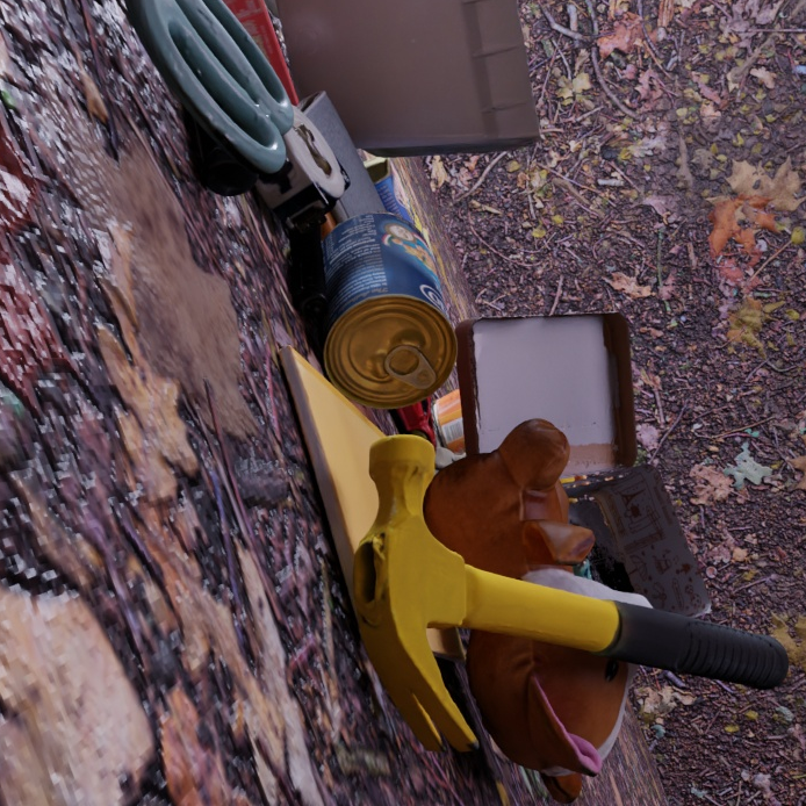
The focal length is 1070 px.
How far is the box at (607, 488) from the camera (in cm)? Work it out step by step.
Endpoints: (578, 314), (667, 611)
Physical size ≈ 24.0 cm
Size in pixels = √((667 - 578)² + (611 - 314)²) = 310 px
Depth = focal length · physical size / size in pixels = 1070 · 24.0 / 310 = 82.8 cm
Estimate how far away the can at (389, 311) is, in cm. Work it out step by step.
Endpoints: (386, 212), (386, 409)
Physical size ≈ 11.8 cm
Size in pixels = 409 - 212 = 197 px
Depth = focal length · physical size / size in pixels = 1070 · 11.8 / 197 = 64.1 cm
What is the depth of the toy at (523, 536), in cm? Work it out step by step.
Endpoints: (475, 453), (574, 800)
Physical size ≈ 20.8 cm
Size in pixels = √((574 - 475)² + (800 - 453)²) = 361 px
Depth = focal length · physical size / size in pixels = 1070 · 20.8 / 361 = 61.7 cm
